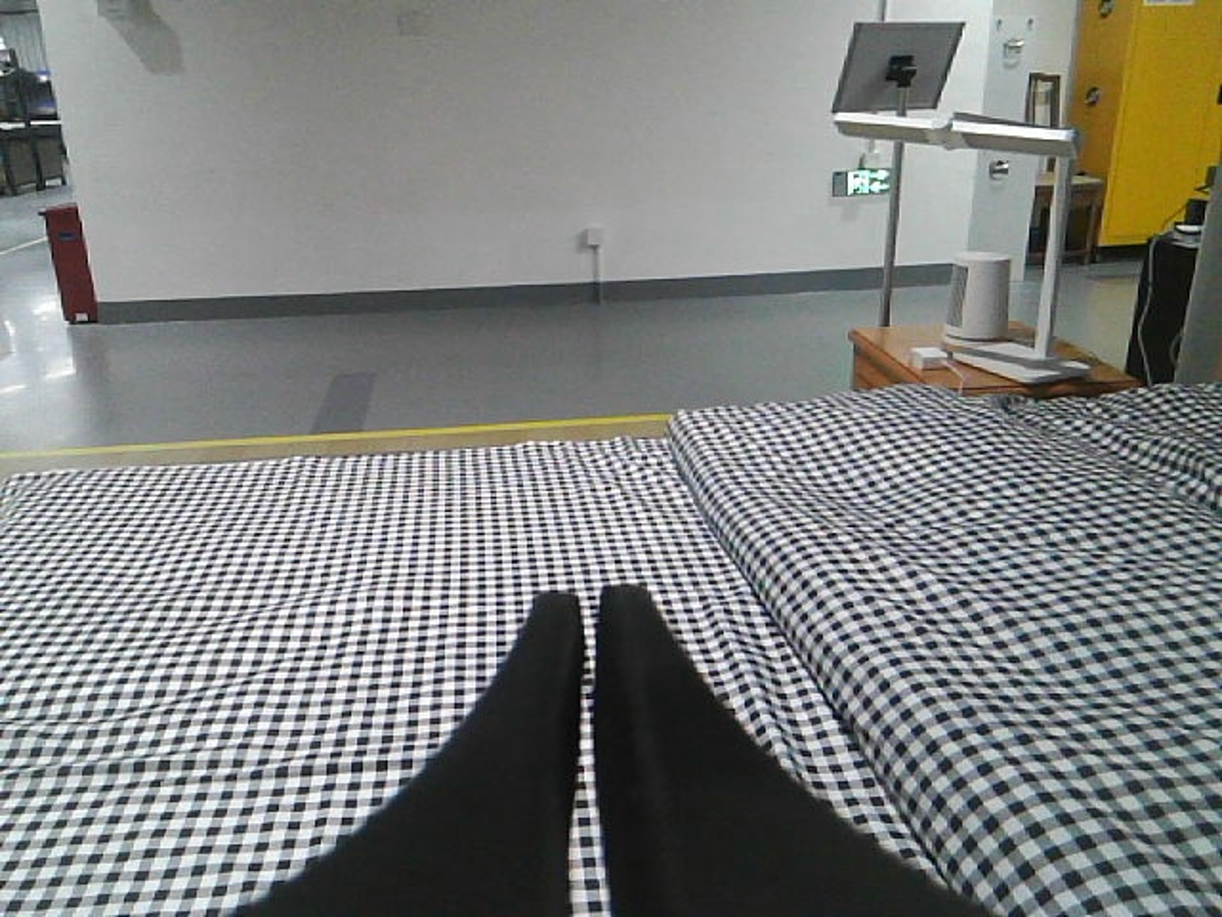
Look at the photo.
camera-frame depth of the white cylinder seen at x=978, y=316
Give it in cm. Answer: 197.4 cm
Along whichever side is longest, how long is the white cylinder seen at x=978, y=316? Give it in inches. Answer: 7.0 in
